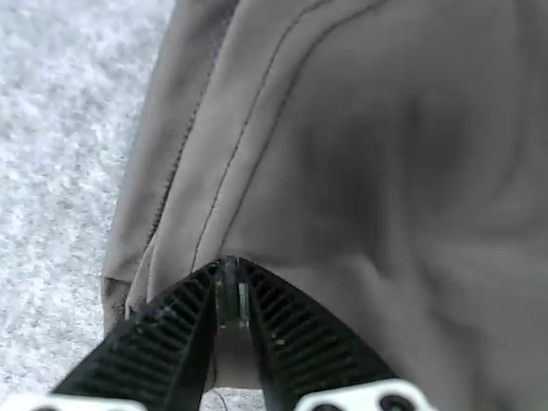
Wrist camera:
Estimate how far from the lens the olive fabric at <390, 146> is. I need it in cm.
roughly 10.6 centimeters
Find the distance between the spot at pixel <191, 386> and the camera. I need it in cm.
roughly 9.5 centimeters
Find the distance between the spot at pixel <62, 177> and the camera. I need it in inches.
roughly 4.8 inches
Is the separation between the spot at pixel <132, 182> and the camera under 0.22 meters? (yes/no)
yes
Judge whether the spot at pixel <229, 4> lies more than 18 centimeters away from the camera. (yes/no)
no
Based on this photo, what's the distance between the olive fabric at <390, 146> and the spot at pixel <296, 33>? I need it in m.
roughly 0.035 meters
